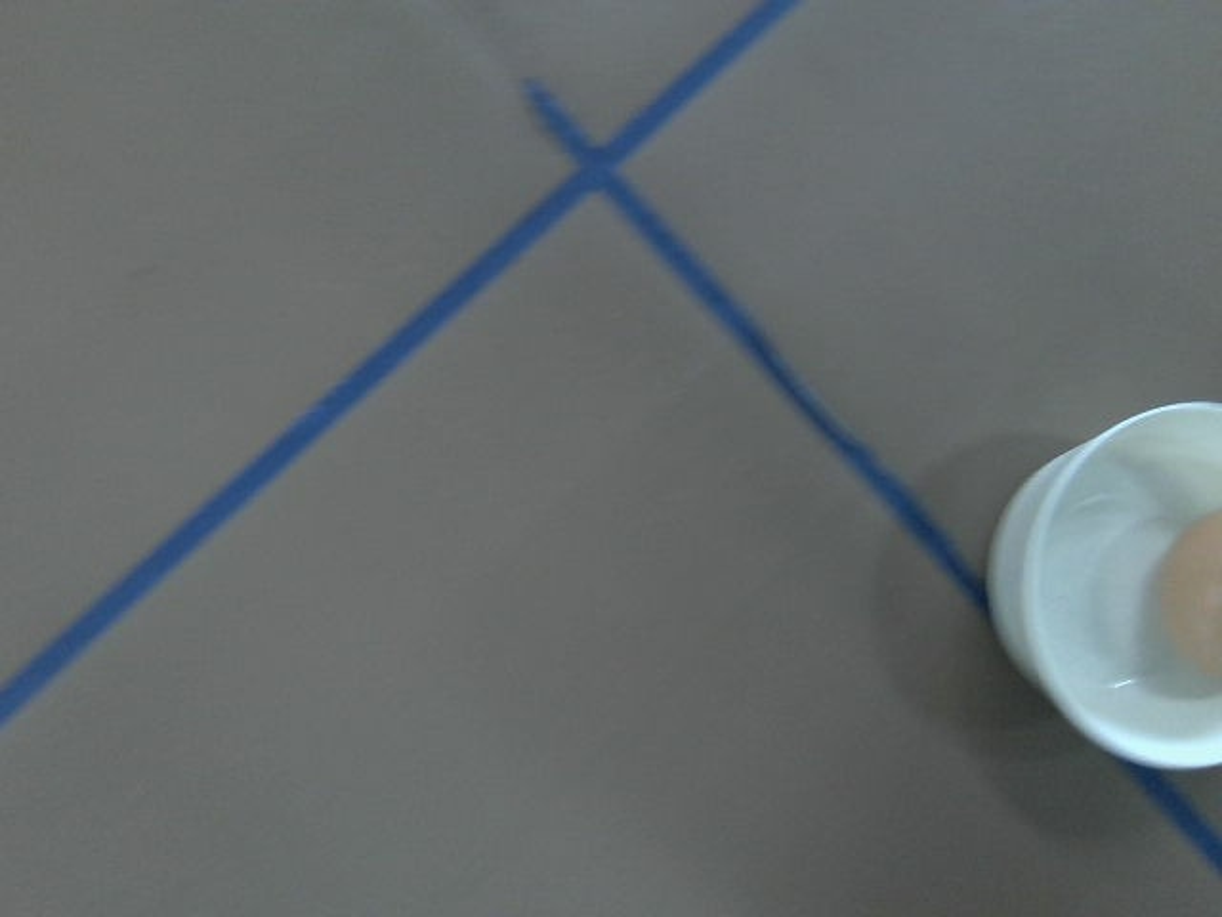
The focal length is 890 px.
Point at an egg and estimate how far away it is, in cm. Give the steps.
Location: (1190, 583)
Opposite edges: (1190, 526), (1190, 661)
Span in the image = 661 - 526 = 135 px
Actual span ≈ 5.1 cm
Depth = focal length · actual span / span in the image = 890 · 5.1 / 135 = 33.6 cm
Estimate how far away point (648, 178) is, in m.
0.33
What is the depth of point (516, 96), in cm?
32.4
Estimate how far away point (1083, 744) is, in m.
0.34
